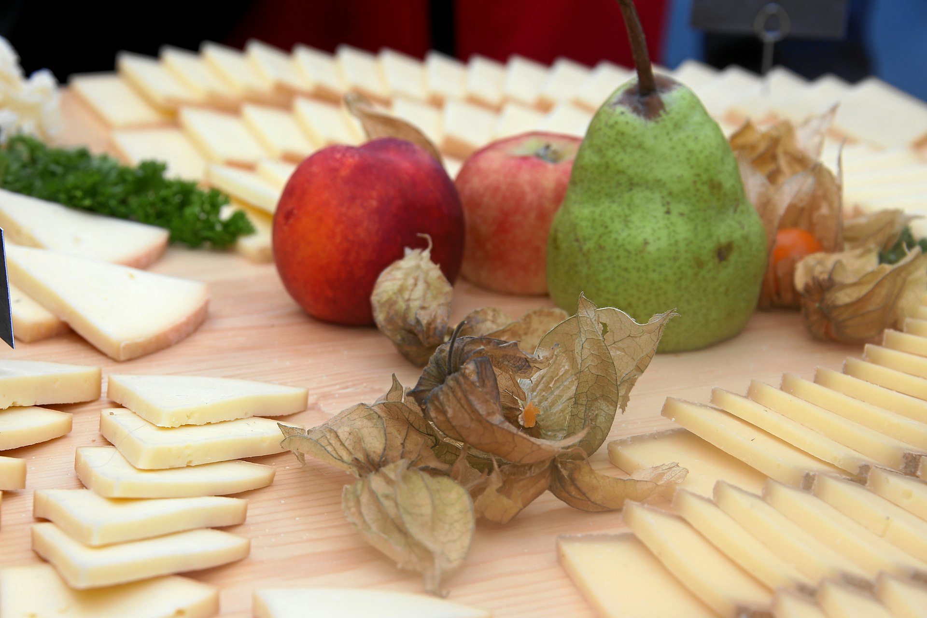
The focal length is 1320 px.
**Question:** How far would I have to move to get from the dried physalis husk at (386, 124) to the triangular cheese slice at (110, 300) in a straight line?
**Answer:** About 5.6in, straight-line.

**Question:** How far is the papery husk leaf at (591, 372) from where the picture was taken?
**Answer:** Depth: 16.5in.

**Question:** How far does the dried physalis husk at (386, 124) lie from the point of view of this shot?
**Answer:** The depth is 22.8in.

**Question:** I'd like the distance from the camera to the triangular cheese slice at (110, 300).
**Answer:** Approximately 20.7in.

**Question:** What's the distance from my viewpoint to the spot at pixel (407, 208)?
**Answer:** The spot at pixel (407, 208) sits about 20.3in away.

